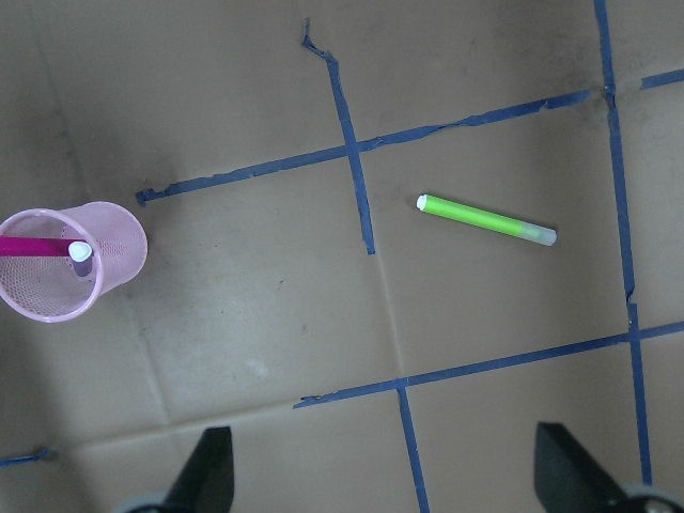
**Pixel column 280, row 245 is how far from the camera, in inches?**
approx. 18.7 in

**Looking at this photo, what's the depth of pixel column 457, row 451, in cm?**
approx. 52.0 cm

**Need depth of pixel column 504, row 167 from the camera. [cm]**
approx. 46.0 cm

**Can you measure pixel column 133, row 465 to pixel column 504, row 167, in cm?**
approx. 48.8 cm

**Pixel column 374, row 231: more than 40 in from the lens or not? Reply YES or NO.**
NO

